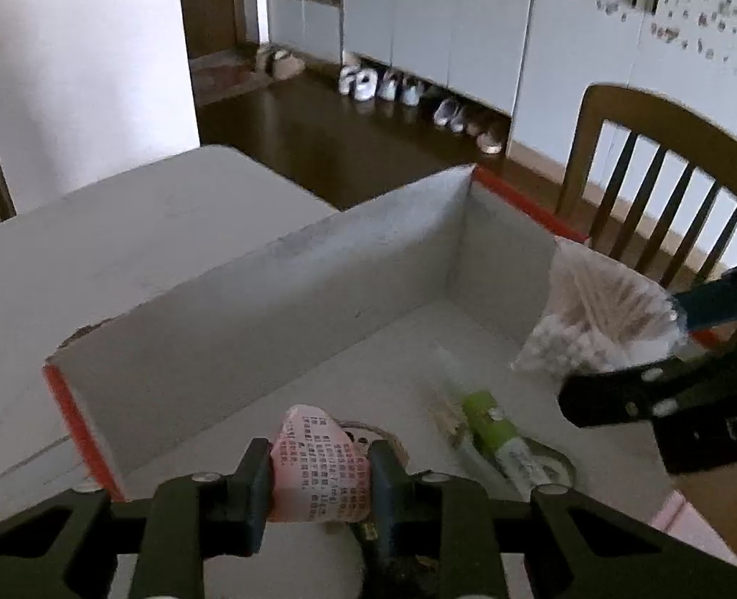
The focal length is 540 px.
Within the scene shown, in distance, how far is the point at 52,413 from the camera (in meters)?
0.31

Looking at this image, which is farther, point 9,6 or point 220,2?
point 220,2

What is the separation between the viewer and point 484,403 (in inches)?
11.54

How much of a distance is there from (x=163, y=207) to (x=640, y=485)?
45.5 cm

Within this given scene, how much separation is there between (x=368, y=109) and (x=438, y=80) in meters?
0.39

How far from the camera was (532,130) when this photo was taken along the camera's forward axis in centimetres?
194.1

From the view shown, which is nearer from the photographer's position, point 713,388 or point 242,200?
point 713,388

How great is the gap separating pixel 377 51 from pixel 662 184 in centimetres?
141.3

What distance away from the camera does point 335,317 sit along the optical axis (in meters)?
0.33

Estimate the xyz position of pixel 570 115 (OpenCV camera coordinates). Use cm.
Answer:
(74.1, -66.6, 178.1)

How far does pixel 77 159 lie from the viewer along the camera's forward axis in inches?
43.78

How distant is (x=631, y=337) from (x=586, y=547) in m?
0.14

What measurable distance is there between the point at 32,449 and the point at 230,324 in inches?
6.48

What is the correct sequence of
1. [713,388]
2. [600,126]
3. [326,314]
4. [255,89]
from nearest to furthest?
[713,388] < [326,314] < [600,126] < [255,89]

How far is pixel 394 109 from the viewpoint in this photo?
2.40 m

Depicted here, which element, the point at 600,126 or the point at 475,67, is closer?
the point at 600,126

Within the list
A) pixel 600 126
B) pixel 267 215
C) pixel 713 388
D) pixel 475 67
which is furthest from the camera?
pixel 475 67

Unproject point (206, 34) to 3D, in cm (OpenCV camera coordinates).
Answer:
(-89.3, -153.1, 270.9)

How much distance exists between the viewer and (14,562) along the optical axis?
0.192 ft

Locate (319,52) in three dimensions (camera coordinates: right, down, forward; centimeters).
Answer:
(-23.3, -129.8, 260.2)

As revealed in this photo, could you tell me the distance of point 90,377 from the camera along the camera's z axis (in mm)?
226

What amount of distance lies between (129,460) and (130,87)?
3.654 ft

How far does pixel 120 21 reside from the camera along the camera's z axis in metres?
1.00
